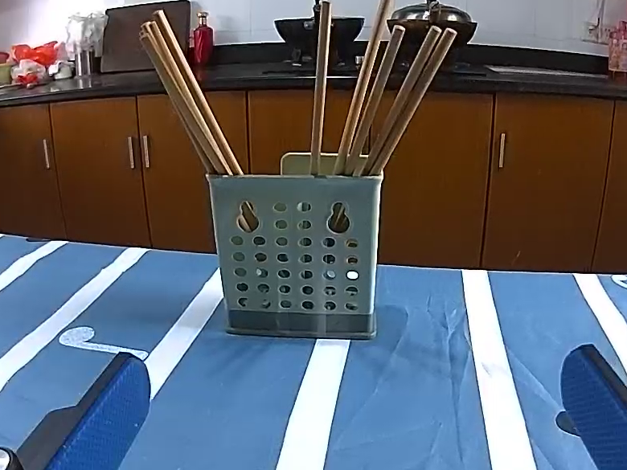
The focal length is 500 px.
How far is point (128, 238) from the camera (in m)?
1.67
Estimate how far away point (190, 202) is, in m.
1.61
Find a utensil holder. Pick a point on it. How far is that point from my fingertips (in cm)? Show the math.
Where the fingertips would meet: pixel (361, 347), depth ~ 12.9 cm
Utensil holder: pixel (297, 235), depth ~ 38.5 cm
Forward = object depth - fingertip depth = 38.5 - 12.9 = 25.6 cm
Right of the fingertips ~ -4.7 cm
Down from the fingertips ~ -1.8 cm
Distance = sqrt(forward**2 + right**2 + down**2) = sqrt(25.6**2 + (-4.7)**2 + (-1.8)**2) = 26.1 cm
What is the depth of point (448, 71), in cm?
157.2
